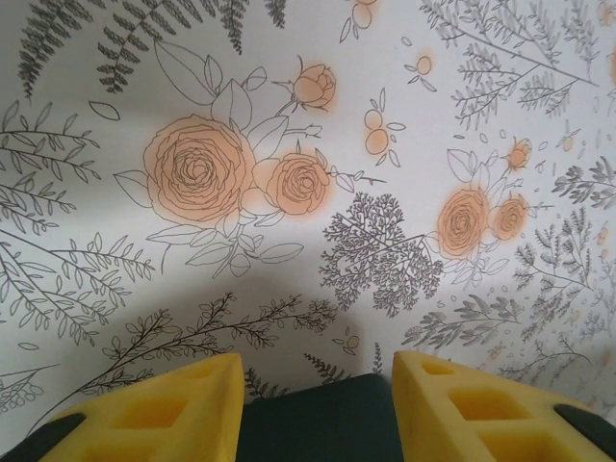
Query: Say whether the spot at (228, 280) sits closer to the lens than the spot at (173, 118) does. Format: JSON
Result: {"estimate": false}
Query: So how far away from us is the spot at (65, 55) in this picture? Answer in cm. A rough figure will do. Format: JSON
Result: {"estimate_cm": 11}
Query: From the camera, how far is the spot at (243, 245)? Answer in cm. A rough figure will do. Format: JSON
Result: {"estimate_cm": 15}
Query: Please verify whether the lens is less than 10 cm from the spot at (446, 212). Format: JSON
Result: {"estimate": false}
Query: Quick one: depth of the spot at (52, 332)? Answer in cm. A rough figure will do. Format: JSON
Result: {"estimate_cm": 13}
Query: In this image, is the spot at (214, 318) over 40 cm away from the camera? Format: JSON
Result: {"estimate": false}
